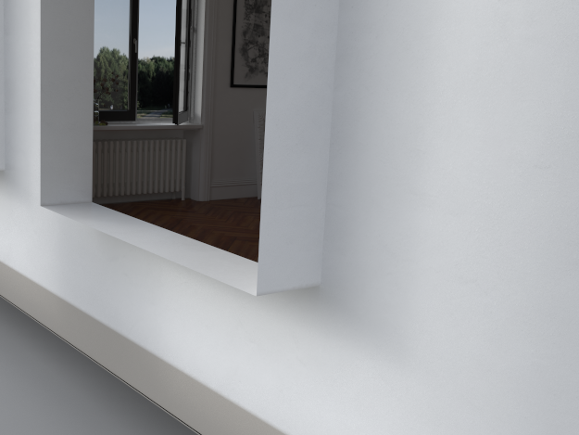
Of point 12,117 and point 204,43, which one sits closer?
point 12,117

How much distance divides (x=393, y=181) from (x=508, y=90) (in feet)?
1.68

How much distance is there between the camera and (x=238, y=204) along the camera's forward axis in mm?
9589

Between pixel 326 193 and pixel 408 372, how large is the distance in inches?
27.2

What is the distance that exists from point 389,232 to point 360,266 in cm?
19

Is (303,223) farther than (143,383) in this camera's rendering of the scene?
No

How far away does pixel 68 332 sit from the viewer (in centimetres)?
478

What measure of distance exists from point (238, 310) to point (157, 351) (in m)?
0.74

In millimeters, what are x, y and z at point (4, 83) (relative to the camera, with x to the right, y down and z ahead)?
(-1864, -878, 5256)

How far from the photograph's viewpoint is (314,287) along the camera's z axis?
3062 mm

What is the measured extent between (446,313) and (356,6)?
1.06 meters

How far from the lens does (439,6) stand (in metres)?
2.52

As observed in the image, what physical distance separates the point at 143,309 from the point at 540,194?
2.32 m

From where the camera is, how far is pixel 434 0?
8.32 ft

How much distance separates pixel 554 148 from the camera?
2269mm

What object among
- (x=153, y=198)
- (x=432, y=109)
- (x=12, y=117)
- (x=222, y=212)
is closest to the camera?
(x=432, y=109)

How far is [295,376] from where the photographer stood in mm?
3190

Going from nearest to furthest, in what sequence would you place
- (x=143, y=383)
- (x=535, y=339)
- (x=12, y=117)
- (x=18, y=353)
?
1. (x=535, y=339)
2. (x=143, y=383)
3. (x=12, y=117)
4. (x=18, y=353)

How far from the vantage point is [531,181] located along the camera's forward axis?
2.33 m

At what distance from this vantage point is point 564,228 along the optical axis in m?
2.26

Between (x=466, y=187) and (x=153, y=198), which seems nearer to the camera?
(x=466, y=187)

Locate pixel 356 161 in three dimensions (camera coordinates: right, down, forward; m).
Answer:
(0.23, -0.19, 2.84)

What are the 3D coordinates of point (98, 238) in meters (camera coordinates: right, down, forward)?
(-1.03, 0.12, 4.38)
